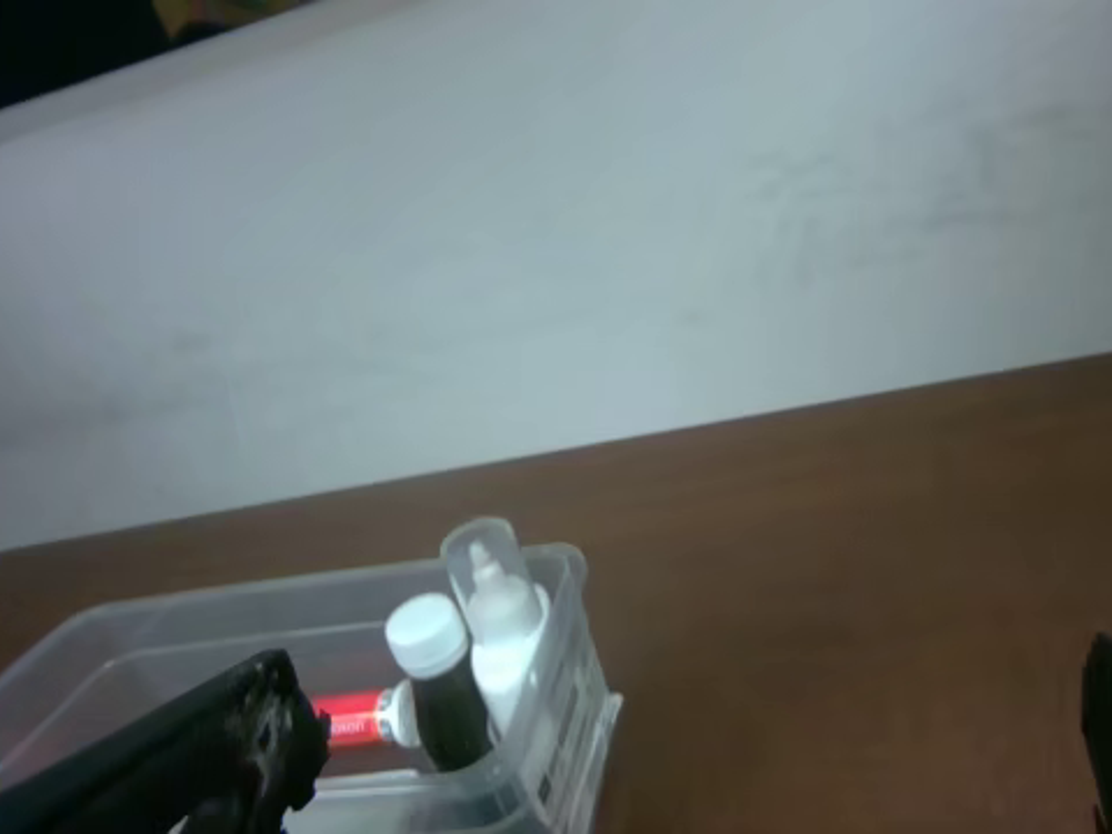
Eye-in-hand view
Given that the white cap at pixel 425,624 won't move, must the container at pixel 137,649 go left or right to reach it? right
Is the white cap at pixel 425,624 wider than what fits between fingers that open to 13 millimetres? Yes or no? yes
